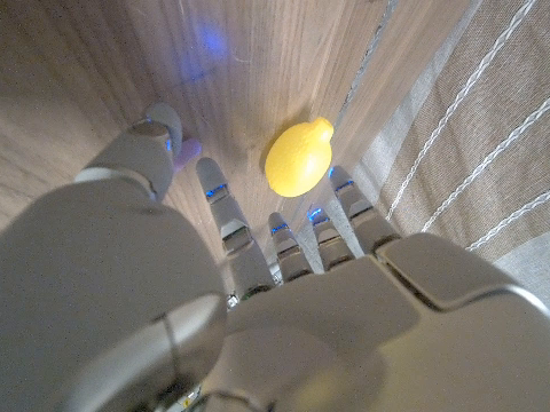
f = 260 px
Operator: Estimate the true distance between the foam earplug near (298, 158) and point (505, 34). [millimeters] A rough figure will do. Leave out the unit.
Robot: 378
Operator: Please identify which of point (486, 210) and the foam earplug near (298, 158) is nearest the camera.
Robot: foam earplug near (298, 158)
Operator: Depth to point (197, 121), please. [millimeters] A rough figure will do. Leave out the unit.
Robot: 162
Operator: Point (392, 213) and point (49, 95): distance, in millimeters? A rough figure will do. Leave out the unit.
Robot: 765
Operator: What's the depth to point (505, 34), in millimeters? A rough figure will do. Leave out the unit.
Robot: 346
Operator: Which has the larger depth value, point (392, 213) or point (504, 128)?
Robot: point (392, 213)
